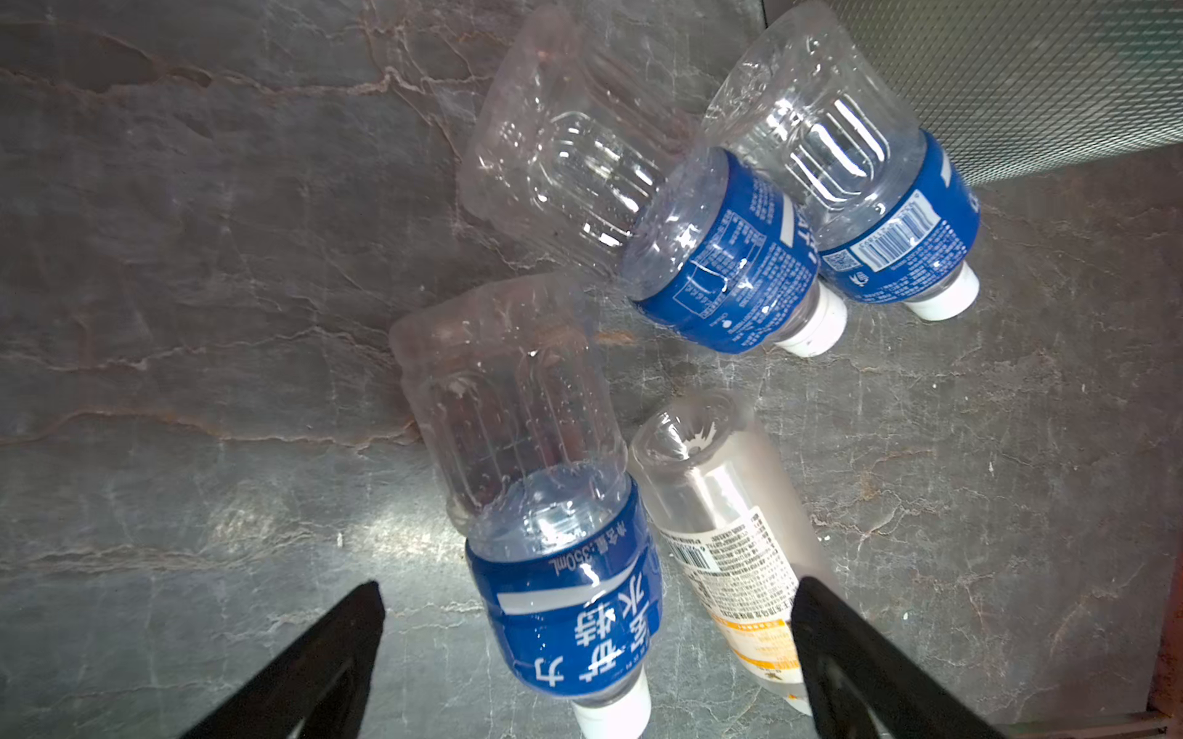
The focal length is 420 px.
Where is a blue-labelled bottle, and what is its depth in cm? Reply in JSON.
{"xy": [503, 378], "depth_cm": 11.6}
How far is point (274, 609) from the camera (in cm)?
14.9
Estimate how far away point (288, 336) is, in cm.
14.6
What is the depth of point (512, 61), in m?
0.11
